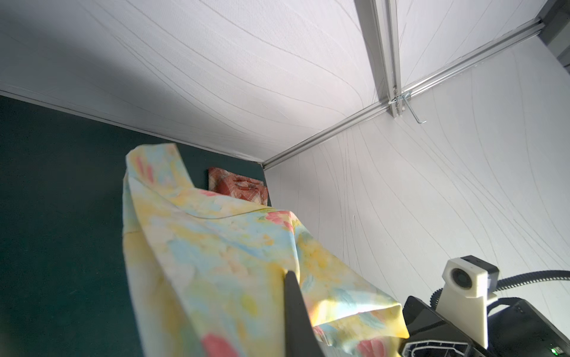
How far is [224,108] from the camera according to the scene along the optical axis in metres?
0.515

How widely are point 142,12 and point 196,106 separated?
0.681 ft

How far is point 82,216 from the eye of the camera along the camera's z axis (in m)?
0.355

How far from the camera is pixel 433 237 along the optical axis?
581 millimetres

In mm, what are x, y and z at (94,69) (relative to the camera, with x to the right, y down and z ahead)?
(-323, -165, 342)

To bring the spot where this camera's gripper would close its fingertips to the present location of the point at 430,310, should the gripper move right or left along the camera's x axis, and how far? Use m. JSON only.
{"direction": "right", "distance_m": 0.193}

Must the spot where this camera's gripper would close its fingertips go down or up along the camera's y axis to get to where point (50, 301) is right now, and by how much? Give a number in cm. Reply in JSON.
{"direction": "down", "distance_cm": 12.7}

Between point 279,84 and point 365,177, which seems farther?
point 365,177

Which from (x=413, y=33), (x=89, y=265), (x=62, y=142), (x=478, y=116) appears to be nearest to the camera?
(x=89, y=265)

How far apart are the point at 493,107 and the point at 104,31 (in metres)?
0.893

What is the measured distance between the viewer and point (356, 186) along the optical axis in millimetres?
714

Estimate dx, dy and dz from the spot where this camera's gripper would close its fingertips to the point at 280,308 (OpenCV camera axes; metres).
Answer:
(0.000, -0.005, -0.022)

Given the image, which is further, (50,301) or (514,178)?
(514,178)

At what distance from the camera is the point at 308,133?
0.759 m

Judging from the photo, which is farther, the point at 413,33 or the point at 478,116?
the point at 478,116

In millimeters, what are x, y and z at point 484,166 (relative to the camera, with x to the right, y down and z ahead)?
(554, -14, 545)

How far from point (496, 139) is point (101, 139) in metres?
0.974

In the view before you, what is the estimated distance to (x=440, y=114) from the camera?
2.022 feet

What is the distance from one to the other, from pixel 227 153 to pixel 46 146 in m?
0.450

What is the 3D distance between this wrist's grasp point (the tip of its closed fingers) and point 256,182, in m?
0.683

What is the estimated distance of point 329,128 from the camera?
0.764m

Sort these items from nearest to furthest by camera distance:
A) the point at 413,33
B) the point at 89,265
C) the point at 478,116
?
the point at 89,265 → the point at 413,33 → the point at 478,116

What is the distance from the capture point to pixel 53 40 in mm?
288

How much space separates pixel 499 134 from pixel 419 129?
0.181m

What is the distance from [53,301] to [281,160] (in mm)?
706

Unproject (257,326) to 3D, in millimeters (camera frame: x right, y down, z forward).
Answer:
(-10, 57, 79)

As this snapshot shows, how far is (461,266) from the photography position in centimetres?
23.5
